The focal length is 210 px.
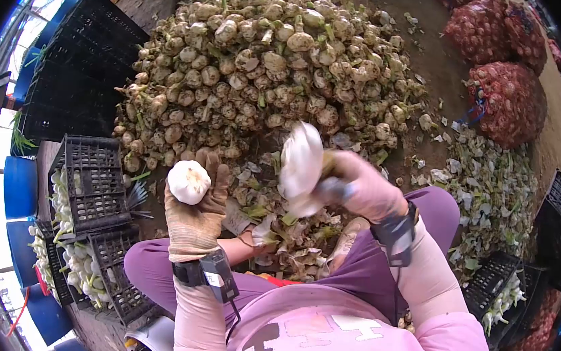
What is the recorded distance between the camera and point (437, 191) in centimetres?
27.4

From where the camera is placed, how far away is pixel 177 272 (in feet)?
0.755

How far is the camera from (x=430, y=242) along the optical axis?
218 mm

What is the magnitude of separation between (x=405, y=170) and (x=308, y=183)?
1.806 feet

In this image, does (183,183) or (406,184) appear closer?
(183,183)

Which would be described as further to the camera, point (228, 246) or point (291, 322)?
point (228, 246)

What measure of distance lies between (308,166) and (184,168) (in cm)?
16.3

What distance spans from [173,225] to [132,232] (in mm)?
456

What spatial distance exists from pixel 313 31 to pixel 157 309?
105.5 cm

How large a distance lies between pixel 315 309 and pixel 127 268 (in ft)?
1.222

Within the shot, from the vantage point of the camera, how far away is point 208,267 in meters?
0.216

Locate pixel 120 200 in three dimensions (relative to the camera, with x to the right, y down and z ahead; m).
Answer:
(-0.508, 0.074, 0.511)

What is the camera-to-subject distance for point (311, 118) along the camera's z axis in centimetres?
56.3

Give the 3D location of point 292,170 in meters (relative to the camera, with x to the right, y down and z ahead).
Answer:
(0.012, -0.004, 0.193)

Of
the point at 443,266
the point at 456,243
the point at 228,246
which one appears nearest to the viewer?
the point at 443,266

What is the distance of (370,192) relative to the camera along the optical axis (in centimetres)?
21.3

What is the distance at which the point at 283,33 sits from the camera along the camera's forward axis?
39.7 cm

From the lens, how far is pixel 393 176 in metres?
0.600

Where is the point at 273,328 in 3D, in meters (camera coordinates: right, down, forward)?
(-0.010, 0.206, 0.224)

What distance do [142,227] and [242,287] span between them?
1.437 ft

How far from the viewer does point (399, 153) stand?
0.592m

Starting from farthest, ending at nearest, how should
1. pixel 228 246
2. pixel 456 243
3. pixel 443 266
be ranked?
1. pixel 456 243
2. pixel 228 246
3. pixel 443 266

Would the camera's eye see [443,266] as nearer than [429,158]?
Yes
